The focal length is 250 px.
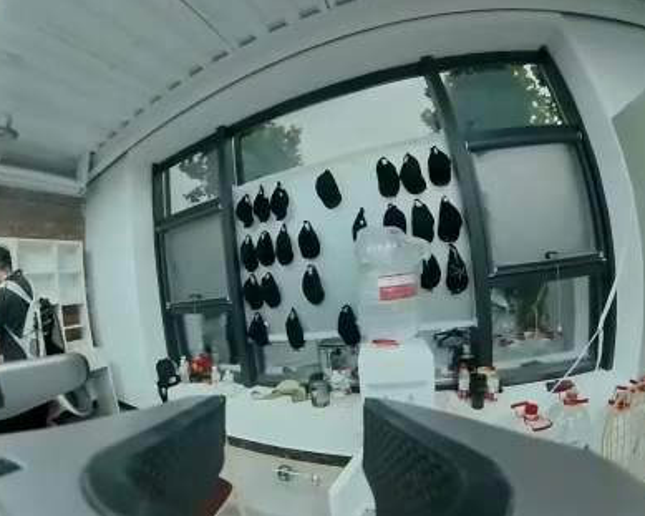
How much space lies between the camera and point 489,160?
53.56 inches

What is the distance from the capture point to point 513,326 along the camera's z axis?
4.408ft

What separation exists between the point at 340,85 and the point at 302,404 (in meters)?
2.267

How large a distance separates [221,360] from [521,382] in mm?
2262

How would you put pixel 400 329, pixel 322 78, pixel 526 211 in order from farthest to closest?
pixel 322 78 > pixel 526 211 > pixel 400 329

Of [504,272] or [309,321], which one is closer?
[504,272]

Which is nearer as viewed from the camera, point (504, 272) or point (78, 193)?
point (504, 272)

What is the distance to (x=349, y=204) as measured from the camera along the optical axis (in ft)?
5.490

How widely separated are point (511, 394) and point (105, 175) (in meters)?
4.037

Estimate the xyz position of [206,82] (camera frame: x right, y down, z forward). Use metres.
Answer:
(-0.846, -1.358, 1.585)

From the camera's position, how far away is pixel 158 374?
175.2cm

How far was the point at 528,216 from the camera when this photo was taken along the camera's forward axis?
1291 millimetres

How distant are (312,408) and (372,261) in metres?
1.053

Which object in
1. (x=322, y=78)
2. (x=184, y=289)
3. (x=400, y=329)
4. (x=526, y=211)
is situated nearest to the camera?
(x=400, y=329)

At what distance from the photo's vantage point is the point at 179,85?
164.9cm

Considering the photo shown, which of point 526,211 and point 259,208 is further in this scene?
point 259,208

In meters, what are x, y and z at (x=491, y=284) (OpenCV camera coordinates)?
(0.984, 0.139, 1.318)

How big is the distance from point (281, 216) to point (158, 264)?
1.353 m

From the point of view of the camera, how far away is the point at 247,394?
64.78 inches

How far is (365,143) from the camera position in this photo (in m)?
1.663

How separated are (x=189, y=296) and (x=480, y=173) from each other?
238.1cm

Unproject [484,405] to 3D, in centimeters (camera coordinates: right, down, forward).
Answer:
(92.0, 79.3, 113.4)

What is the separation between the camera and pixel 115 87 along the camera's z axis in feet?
4.531
